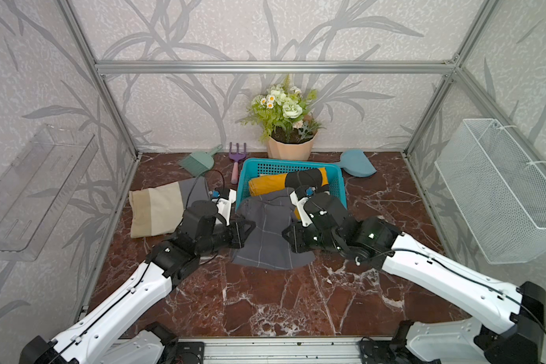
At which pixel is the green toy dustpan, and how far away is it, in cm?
(198, 164), 118.4 cm
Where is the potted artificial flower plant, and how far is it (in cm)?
(281, 118), 92.3 cm
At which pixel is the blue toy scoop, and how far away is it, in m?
(355, 162), 1.191 m
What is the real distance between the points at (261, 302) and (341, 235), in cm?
42.3
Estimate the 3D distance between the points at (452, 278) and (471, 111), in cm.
71.5
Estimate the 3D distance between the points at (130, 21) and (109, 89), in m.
0.265
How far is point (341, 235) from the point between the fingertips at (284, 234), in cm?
22.5
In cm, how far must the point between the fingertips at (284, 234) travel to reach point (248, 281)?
24.2
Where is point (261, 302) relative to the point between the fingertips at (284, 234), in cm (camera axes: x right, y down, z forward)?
-5.8, 21.9, 9.9
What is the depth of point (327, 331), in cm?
79.5
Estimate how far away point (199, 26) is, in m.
0.887
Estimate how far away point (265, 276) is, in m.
0.894
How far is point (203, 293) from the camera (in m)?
0.860
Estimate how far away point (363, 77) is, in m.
1.028
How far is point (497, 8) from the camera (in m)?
0.812
